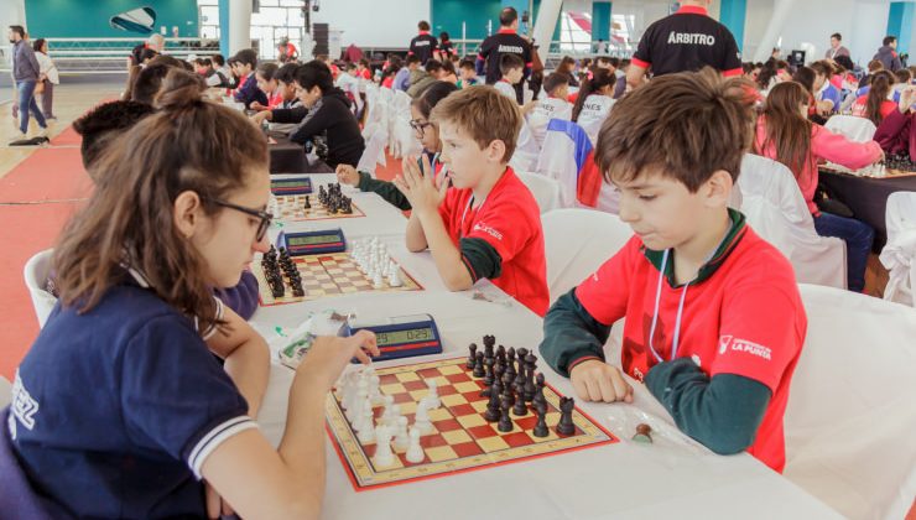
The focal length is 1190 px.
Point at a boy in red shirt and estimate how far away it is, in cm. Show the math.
Pixel: (686, 275)
Endpoints: (664, 78), (712, 450)
Size in the image = √((712 − 664)² + (450 − 78)²) = 375 px
Actual size ≈ 54.6 cm
Distance from the camera = focal length × actual size / size in the image = 1190 × 54.6 / 375 = 173.3 cm
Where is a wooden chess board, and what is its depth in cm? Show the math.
Pixel: (453, 427)
Endpoints: (329, 430), (609, 432)
Size in the image = √((609 − 329)² + (432 − 430)²) = 280 px
Actual size ≈ 36.9 cm
Distance from the camera = focal length × actual size / size in the image = 1190 × 36.9 / 280 = 156.8 cm
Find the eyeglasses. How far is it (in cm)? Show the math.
Pixel: (253, 213)
Endpoints: (211, 198), (269, 227)
Size in the image = √((269 − 211)² + (227 − 198)²) = 65 px
Actual size ≈ 7.9 cm
Distance from the camera = focal length × actual size / size in the image = 1190 × 7.9 / 65 = 144.6 cm
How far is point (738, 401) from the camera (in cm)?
155.8
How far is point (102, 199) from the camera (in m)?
1.362
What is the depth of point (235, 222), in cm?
141.2
